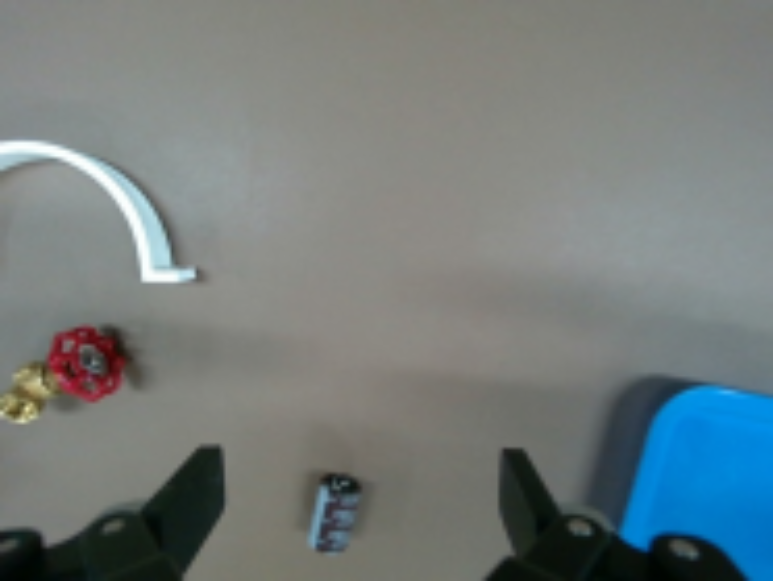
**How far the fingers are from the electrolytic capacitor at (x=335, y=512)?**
7.2 inches in a straight line.

